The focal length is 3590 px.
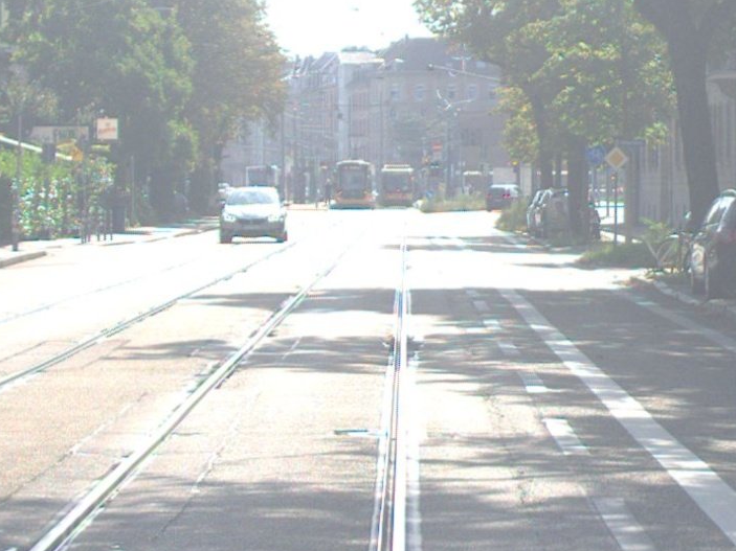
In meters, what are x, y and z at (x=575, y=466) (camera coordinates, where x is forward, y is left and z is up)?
(19.20, -1.11, -1.02)

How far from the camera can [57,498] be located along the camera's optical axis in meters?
17.2

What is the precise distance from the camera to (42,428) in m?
21.7

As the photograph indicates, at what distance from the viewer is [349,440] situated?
2066 centimetres

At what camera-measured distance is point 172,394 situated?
25404 millimetres

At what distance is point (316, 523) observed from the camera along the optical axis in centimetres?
1595

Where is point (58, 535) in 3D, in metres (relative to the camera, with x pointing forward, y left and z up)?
(15.53, 1.33, -1.12)

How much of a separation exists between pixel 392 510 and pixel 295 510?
443mm

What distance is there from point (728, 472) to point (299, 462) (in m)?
2.32

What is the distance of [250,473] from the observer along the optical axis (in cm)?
1870

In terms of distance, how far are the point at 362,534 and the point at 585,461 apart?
431 cm

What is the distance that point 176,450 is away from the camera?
20.6 m

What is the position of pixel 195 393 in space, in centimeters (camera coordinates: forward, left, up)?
(2553, 122, -84)

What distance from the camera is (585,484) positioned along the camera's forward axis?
18060 millimetres

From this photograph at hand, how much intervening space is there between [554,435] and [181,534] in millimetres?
6190

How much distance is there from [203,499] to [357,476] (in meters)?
1.34

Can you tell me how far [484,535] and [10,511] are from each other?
2.41 metres

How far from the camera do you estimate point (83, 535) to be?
1575cm
